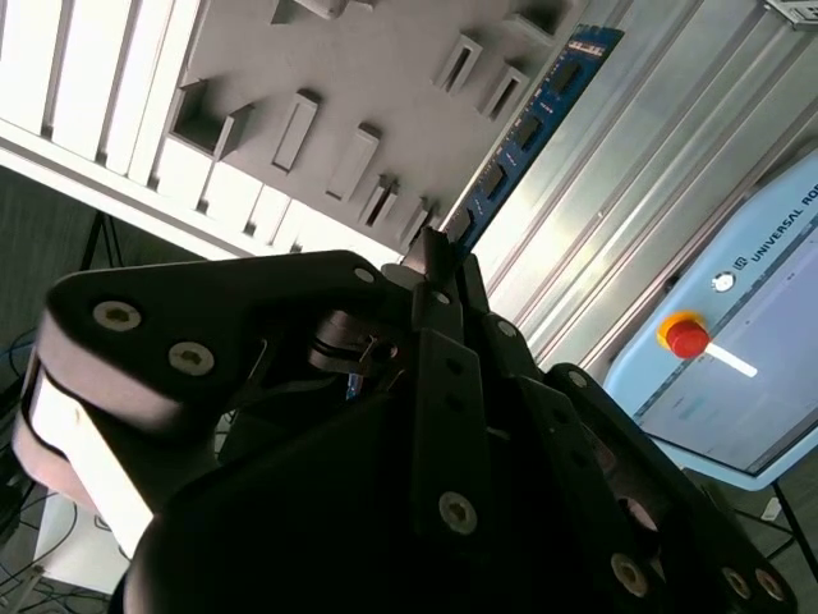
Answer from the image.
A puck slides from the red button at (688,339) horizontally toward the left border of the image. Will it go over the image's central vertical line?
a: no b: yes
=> b
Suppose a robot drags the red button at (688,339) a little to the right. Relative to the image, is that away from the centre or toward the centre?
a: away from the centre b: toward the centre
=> a
